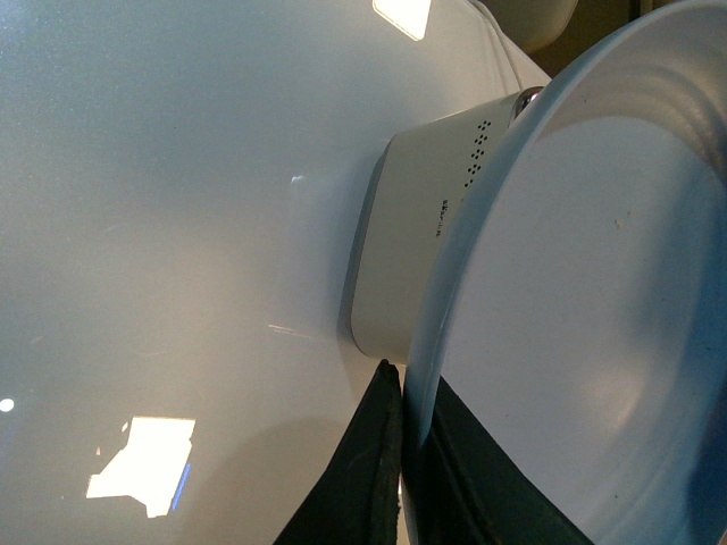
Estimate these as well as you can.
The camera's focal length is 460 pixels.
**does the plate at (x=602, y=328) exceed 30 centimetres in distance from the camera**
no

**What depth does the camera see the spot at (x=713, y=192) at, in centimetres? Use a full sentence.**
The spot at (x=713, y=192) sits 16.9 centimetres from the camera.

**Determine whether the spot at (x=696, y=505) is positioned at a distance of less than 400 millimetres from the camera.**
yes

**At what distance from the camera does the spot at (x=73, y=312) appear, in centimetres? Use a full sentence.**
In this image, the depth of the spot at (x=73, y=312) is roughly 32.1 centimetres.

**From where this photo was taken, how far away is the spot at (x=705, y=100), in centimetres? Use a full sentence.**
The spot at (x=705, y=100) is at a depth of 14.3 centimetres.

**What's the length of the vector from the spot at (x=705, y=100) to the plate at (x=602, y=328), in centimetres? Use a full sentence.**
The distance from the spot at (x=705, y=100) to the plate at (x=602, y=328) is 7.9 centimetres.

